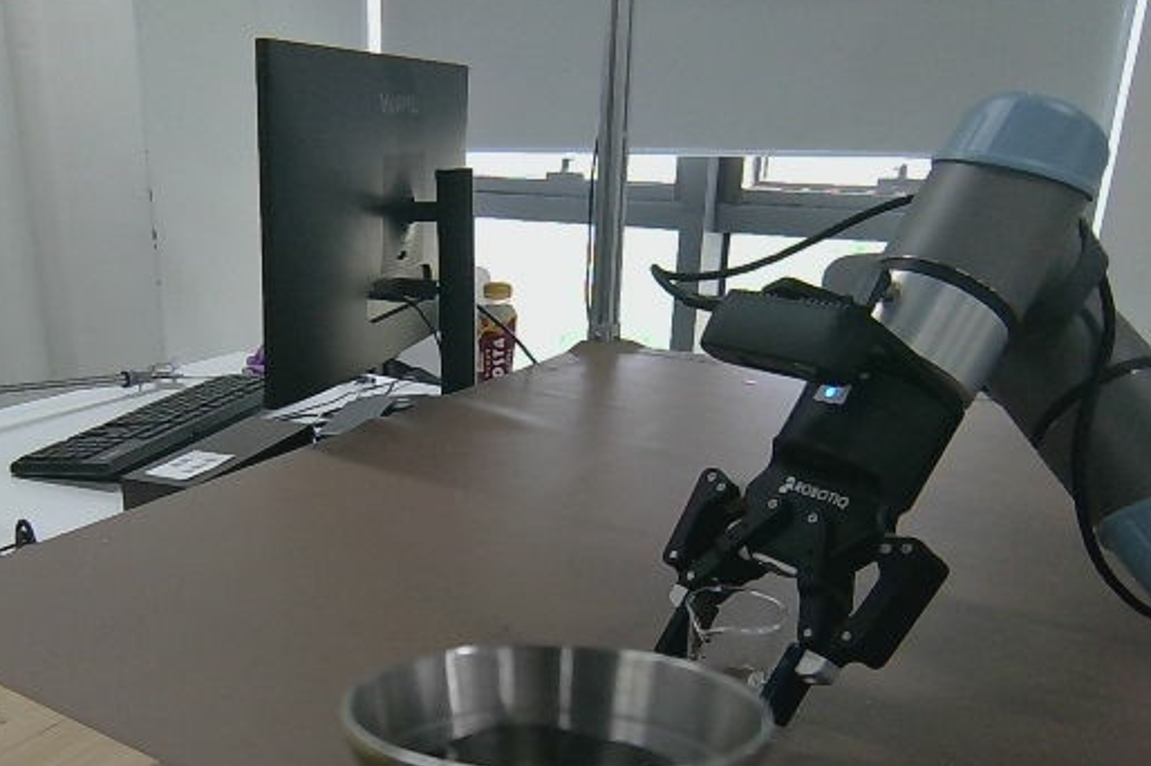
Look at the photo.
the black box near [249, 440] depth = 1.120 m
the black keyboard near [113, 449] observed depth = 1.198 m
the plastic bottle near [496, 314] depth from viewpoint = 1.402 m
